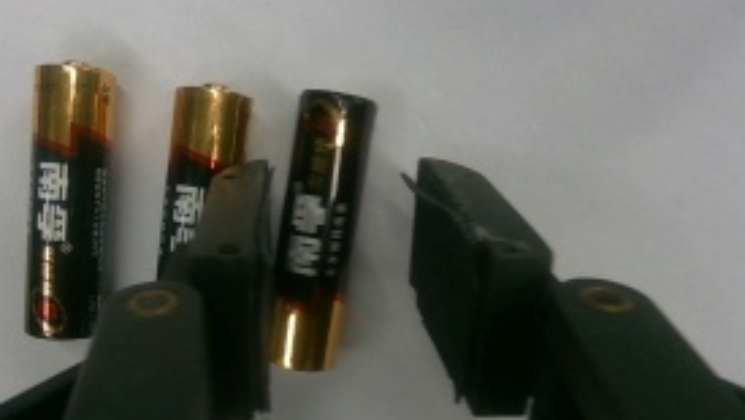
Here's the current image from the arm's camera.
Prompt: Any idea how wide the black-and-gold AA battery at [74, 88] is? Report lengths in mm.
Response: About 13 millimeters.

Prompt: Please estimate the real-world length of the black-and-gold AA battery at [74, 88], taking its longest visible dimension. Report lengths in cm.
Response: Looks like 4.9 centimeters.

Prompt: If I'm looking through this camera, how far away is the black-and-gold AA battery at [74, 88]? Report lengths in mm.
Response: Roughly 103 millimeters from the viewpoint.

